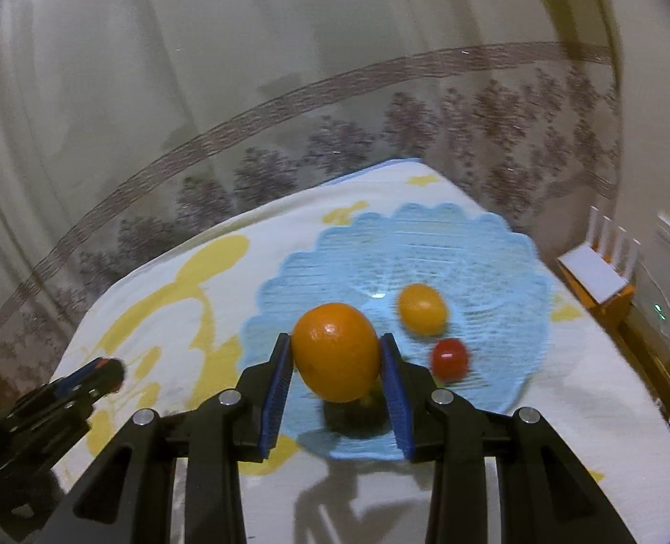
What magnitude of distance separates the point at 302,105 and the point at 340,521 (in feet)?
1.91

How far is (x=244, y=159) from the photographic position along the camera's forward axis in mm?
520

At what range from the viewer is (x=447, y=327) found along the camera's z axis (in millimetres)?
208

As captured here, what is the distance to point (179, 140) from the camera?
1.560 ft

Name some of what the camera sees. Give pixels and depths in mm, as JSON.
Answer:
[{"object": "small red fruit", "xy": [450, 358], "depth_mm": 167}, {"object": "basket", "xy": [432, 242], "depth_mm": 252}]

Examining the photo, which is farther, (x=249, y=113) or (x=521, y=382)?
(x=249, y=113)

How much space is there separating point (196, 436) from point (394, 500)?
0.445 ft

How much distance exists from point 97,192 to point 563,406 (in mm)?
814

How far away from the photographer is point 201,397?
24.7 centimetres

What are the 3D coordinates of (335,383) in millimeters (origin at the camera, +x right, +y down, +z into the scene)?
(0, 44, 110)

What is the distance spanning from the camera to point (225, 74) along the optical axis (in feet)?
1.37

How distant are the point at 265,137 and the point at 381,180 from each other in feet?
0.80

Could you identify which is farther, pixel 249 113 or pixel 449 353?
pixel 249 113

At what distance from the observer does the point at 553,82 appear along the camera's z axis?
46.1cm

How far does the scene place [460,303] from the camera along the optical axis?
22.1 cm

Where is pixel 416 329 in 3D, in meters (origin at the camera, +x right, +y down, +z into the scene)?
(0.058, 0.041, 0.203)

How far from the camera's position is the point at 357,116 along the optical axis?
503 mm

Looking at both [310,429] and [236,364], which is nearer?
[310,429]
